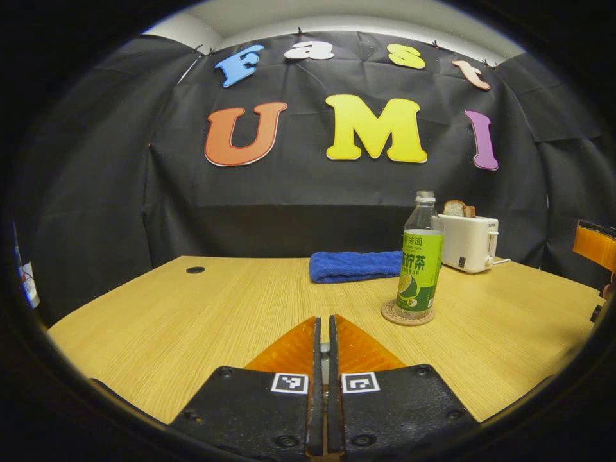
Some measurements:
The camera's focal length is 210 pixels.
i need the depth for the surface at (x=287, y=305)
324 millimeters
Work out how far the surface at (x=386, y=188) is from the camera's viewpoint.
582 millimeters
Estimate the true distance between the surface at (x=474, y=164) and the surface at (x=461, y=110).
286 millimeters
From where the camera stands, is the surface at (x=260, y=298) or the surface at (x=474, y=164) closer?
The surface at (x=260, y=298)
